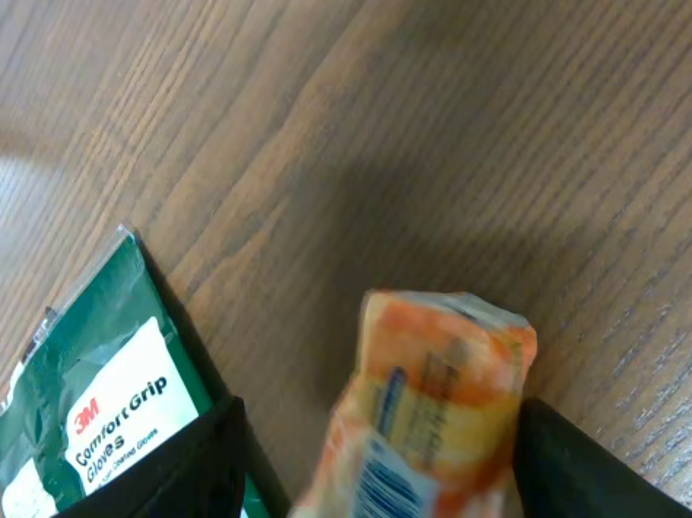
[INFO] distance from camera to the packet at x=416, y=458 (centimetres): 8
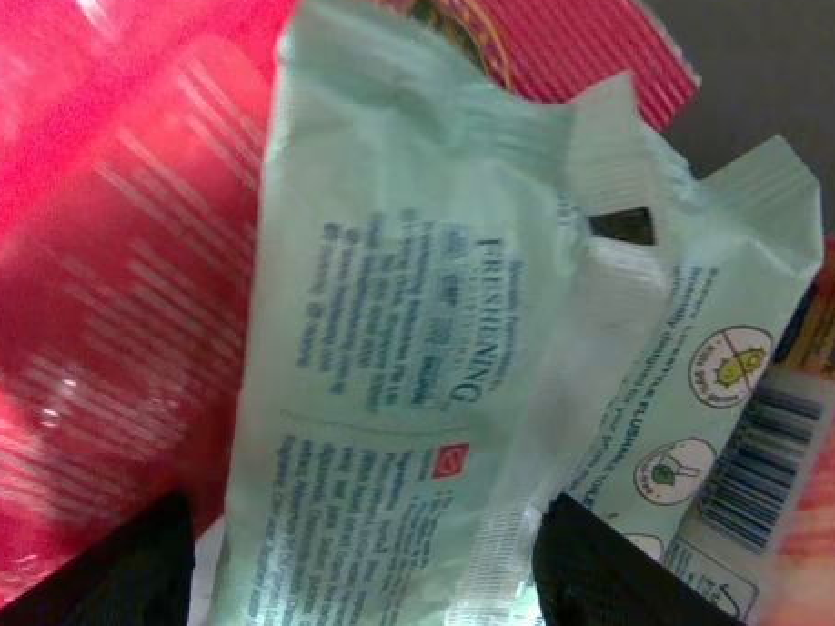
[INFO] distance from camera to the packet at x=432, y=259 (centimetres): 7
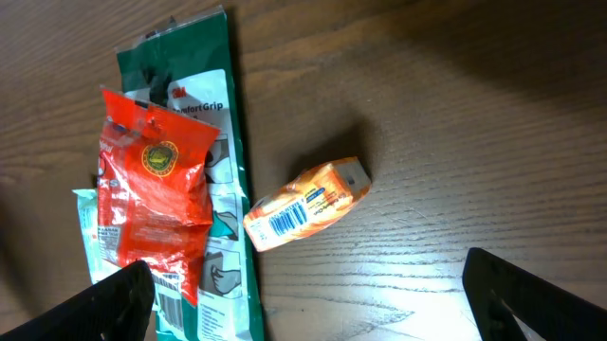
[INFO] distance from camera to the packet at x=294, y=213 (centimetres): 18
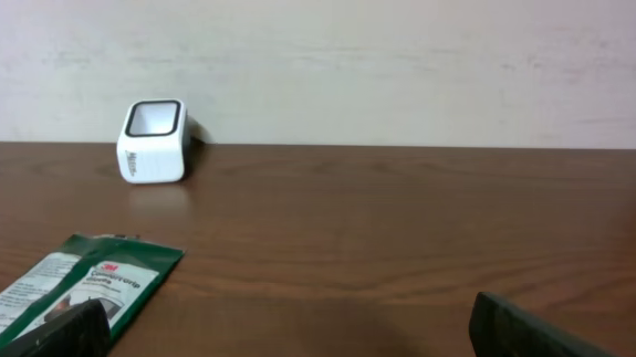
[INFO] distance from camera to the packet (centimetres): 33
